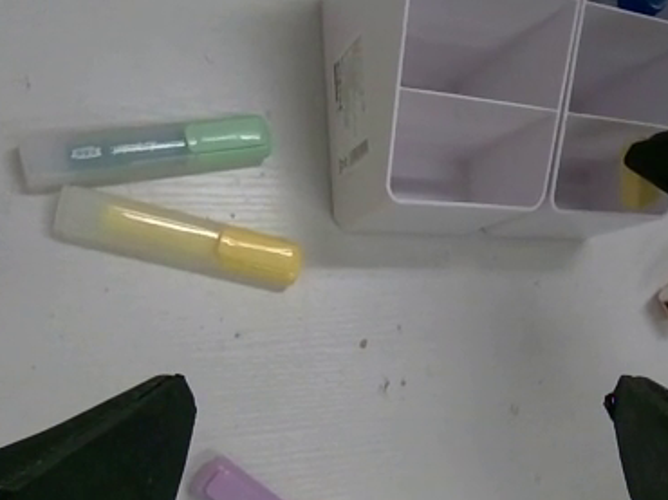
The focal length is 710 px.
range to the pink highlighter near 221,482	33.9 centimeters
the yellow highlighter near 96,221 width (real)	2.7 centimeters
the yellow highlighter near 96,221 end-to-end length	11.6 centimeters
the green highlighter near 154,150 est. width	2.5 centimeters
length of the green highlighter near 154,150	11.5 centimeters
